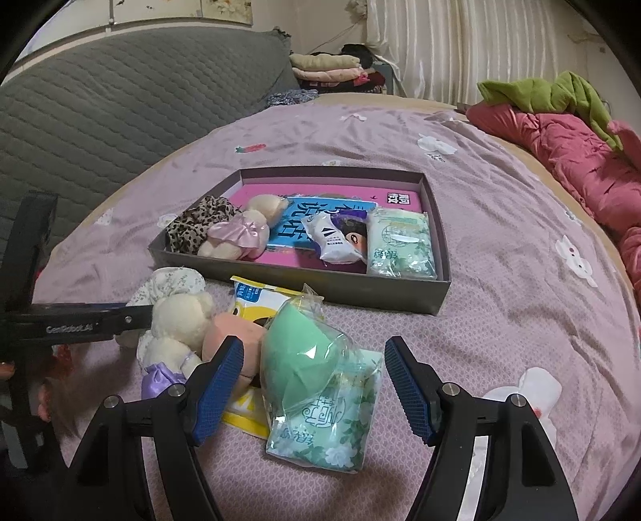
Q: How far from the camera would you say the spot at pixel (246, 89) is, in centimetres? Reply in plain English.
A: The camera is separated from the spot at pixel (246, 89) by 95.8 centimeters.
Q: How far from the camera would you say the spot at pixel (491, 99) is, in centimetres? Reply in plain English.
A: The camera is separated from the spot at pixel (491, 99) by 57.7 centimeters.
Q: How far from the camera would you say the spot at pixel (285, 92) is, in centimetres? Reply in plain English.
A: The camera is separated from the spot at pixel (285, 92) by 123.1 centimeters.
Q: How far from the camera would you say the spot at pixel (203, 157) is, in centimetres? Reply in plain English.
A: The camera is separated from the spot at pixel (203, 157) by 51.7 centimeters.
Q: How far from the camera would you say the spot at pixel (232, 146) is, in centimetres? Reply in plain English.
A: The camera is separated from the spot at pixel (232, 146) by 55.2 centimeters.
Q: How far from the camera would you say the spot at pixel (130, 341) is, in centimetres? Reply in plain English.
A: The camera is separated from the spot at pixel (130, 341) by 16.1 centimeters.
